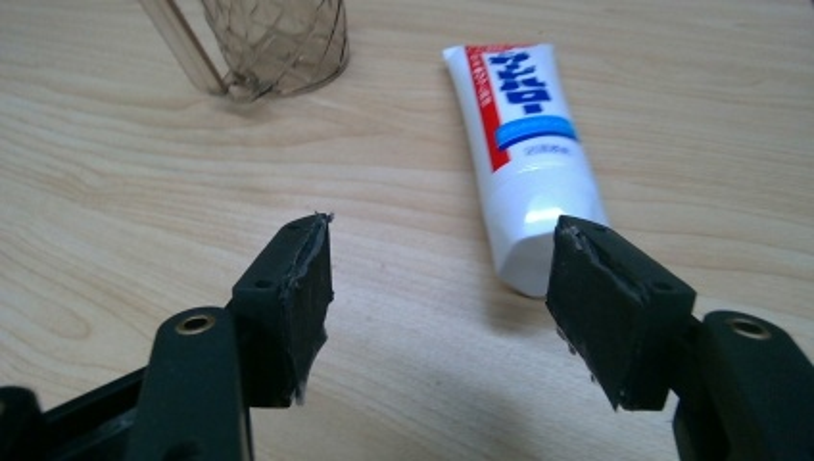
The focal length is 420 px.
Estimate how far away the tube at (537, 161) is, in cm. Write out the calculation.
Physical size ≈ 3.6 cm
Edges: (477, 176), (582, 150)
Apparent size = sqrt((582 - 477)^2 + (176 - 150)^2) = 108 px
Depth = focal length * physical size / apparent size = 420 * 3.6 / 108 = 14.0 cm
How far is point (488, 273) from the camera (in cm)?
15.7
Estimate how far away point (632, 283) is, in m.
0.07
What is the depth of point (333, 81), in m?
0.24
